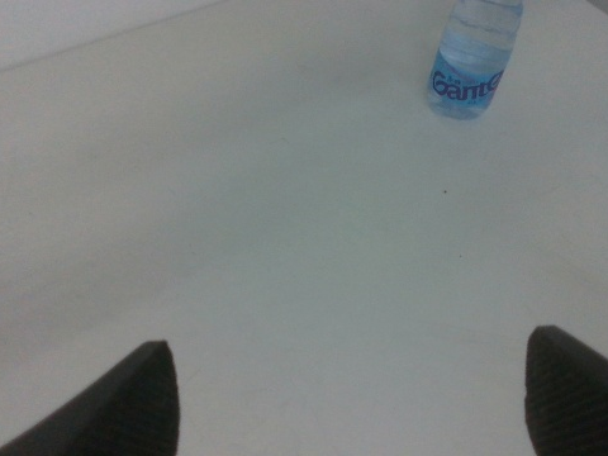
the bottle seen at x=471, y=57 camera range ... 487 mm.
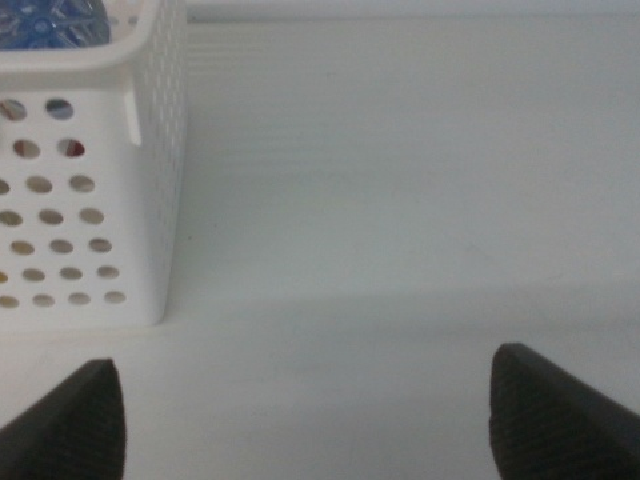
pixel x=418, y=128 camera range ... 434 mm.
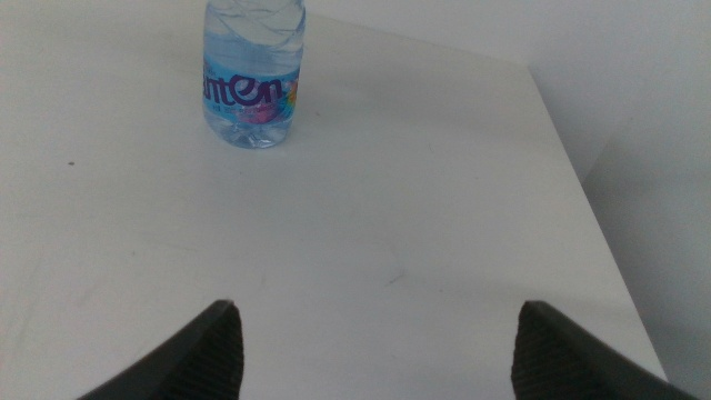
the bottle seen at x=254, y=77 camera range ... 337 mm.
